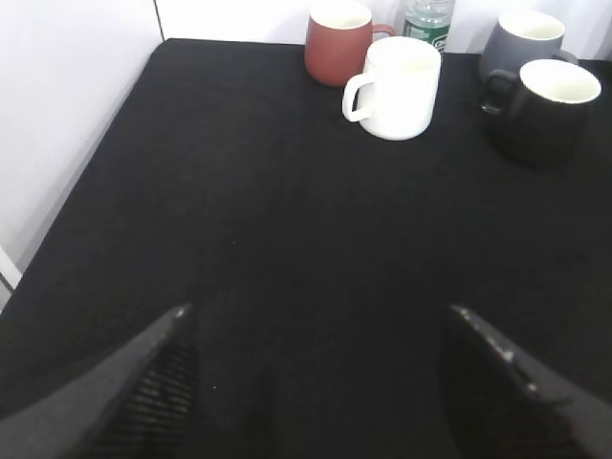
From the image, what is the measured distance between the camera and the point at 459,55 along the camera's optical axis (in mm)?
685

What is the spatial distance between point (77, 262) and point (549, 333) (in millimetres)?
396

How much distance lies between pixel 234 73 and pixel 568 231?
443 millimetres

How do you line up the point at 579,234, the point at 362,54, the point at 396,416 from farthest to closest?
the point at 362,54 → the point at 579,234 → the point at 396,416

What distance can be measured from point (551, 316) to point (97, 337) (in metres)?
0.361

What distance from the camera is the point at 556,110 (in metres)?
0.482

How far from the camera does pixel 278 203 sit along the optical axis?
467 mm

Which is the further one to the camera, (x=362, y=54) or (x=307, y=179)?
(x=362, y=54)

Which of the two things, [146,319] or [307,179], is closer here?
[146,319]

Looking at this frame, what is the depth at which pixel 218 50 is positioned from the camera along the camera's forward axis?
68.0cm

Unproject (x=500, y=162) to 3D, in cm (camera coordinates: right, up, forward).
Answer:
(21.3, 5.7, 51.9)

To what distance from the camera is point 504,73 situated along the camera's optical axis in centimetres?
52.7

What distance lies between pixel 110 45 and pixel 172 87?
0.280 feet

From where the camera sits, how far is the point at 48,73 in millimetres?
483

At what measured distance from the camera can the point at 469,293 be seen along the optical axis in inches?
15.72

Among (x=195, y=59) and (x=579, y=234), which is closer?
(x=579, y=234)

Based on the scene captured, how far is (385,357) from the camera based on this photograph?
0.359 metres

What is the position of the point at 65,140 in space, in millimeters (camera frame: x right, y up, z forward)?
(-267, 82, 527)

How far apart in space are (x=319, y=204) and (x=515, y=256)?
0.187 metres

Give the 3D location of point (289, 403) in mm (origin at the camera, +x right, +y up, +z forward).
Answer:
(-12, -134, 333)

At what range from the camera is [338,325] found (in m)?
0.376

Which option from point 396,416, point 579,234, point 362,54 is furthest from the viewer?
point 362,54

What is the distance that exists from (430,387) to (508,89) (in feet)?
1.152
